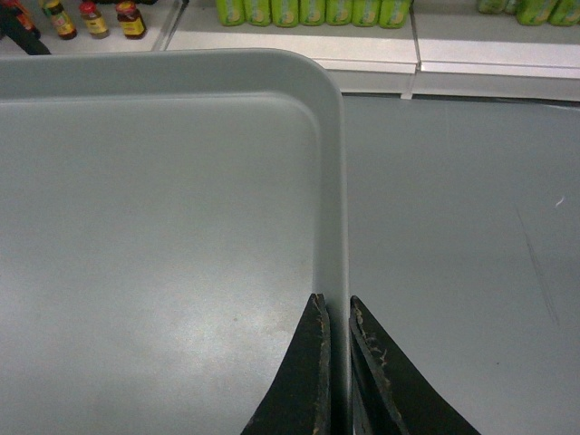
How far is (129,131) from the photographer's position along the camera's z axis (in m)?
0.141

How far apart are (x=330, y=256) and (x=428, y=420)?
1.95 inches

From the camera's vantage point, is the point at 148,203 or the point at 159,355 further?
the point at 148,203

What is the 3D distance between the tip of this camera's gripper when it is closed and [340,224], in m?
0.023

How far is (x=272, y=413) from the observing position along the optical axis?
59 millimetres

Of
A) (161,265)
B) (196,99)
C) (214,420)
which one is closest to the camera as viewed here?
(214,420)

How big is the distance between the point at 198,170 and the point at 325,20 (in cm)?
140.2

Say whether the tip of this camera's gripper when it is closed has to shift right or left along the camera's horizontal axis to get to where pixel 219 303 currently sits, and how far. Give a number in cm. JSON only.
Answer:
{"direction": "left", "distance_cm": 3.2}

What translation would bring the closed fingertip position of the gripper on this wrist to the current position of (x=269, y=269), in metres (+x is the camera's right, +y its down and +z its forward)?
(-0.018, -0.009, 0.010)

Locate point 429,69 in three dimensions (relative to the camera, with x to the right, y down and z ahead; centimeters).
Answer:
(43.8, -51.5, 120.4)

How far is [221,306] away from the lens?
0.106 metres

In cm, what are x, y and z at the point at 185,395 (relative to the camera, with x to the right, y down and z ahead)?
(-3.0, 4.6, 9.6)

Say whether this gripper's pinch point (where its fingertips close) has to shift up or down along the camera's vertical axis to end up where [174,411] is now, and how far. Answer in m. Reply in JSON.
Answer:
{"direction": "down", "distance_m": 0.027}

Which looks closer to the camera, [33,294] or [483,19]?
[33,294]

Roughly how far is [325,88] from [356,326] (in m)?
0.081

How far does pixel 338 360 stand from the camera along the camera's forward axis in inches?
3.45

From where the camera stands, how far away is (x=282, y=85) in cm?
13.8

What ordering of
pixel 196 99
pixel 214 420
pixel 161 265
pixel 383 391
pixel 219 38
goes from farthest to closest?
pixel 219 38, pixel 196 99, pixel 161 265, pixel 214 420, pixel 383 391

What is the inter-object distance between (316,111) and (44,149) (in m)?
0.106

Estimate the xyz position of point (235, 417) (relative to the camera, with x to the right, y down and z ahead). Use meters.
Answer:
(-0.016, 0.049, 0.091)

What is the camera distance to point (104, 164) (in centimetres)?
13.5

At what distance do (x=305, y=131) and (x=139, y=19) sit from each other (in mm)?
1440

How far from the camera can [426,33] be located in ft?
4.202

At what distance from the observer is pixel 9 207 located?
0.126m

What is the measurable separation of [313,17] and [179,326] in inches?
55.73

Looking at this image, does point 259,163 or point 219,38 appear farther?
point 219,38

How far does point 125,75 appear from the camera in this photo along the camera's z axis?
0.140m
